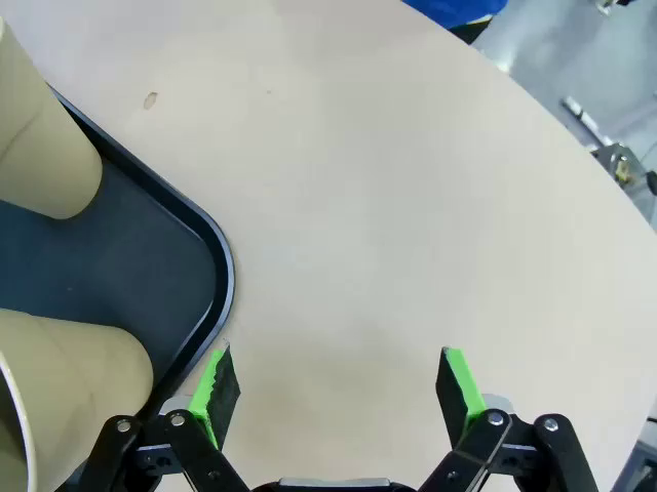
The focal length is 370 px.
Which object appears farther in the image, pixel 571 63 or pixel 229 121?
pixel 571 63

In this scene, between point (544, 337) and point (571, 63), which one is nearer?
point (544, 337)

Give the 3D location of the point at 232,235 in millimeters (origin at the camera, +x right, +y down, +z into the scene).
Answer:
(-70, -14, 251)

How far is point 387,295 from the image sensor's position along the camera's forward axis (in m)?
0.259

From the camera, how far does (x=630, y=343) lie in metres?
0.284

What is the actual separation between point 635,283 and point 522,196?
0.561ft

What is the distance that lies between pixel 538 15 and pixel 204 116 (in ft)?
6.925

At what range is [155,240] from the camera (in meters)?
0.237

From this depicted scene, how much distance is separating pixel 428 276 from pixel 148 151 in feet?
0.753

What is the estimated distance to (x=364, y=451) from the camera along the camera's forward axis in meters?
0.240

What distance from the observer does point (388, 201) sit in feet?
0.884

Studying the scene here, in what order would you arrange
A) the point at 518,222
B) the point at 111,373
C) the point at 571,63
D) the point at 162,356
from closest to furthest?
the point at 111,373 < the point at 162,356 < the point at 518,222 < the point at 571,63

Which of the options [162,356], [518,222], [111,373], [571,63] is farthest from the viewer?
[571,63]

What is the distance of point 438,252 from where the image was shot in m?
0.269

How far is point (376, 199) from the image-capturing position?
0.881 ft

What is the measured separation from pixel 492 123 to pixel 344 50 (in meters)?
0.143

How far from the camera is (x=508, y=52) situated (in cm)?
141.7

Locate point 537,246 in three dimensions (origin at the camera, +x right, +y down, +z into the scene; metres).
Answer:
(0.170, -0.008, 0.280)

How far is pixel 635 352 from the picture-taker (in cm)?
28.4

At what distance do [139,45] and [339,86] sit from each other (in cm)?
18.5

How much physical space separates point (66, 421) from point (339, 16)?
350 mm

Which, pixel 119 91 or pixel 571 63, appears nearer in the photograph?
pixel 119 91

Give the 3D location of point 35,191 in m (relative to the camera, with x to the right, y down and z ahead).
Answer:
(-0.178, -0.039, 0.169)
